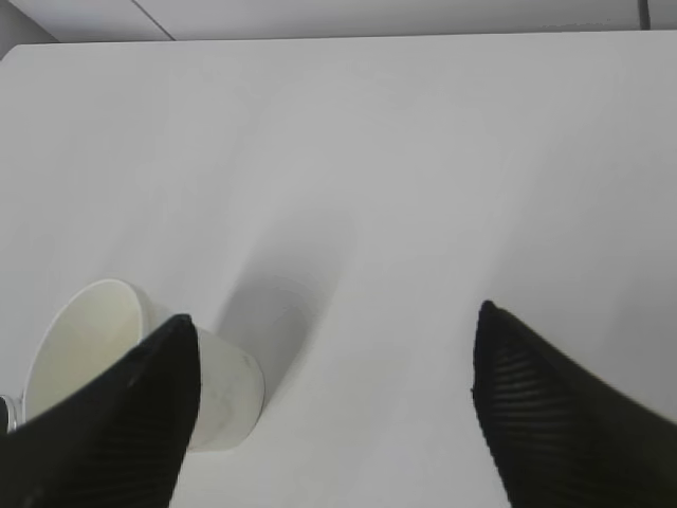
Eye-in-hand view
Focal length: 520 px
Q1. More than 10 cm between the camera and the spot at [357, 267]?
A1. Yes.

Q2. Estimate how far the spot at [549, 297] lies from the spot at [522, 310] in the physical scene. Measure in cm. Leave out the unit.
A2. 1.3

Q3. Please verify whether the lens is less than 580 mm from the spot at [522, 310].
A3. Yes.

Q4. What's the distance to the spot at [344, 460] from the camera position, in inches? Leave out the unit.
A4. 9.8

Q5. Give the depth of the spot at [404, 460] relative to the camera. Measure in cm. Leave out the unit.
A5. 23.3

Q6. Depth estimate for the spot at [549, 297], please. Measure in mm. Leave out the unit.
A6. 232

